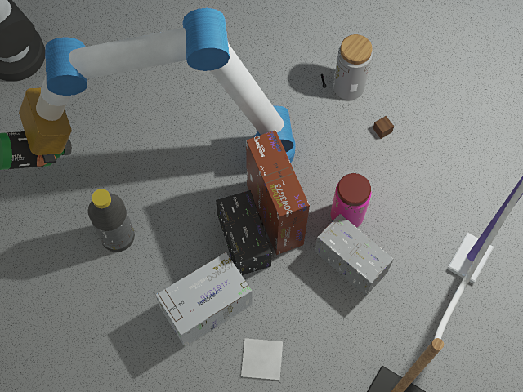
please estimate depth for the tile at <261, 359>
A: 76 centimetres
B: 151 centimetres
B

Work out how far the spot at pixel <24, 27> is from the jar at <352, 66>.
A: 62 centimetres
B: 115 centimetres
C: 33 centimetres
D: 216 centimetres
A

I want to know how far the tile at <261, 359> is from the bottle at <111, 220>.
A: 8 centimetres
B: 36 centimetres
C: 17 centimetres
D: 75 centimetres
B

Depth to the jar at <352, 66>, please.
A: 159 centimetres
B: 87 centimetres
A

